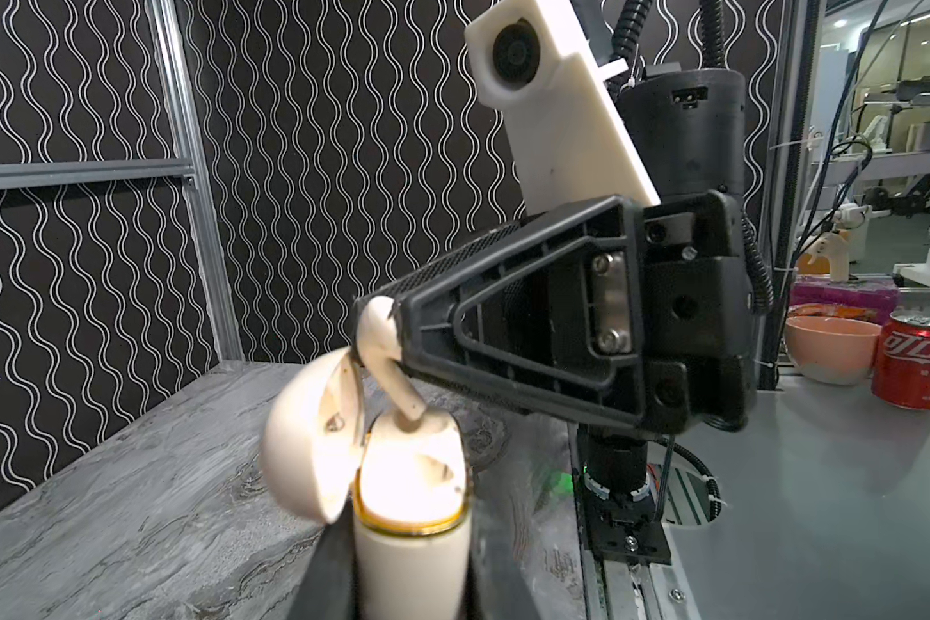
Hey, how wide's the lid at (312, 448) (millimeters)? roughly 20mm
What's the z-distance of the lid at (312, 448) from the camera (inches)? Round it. roughly 3in
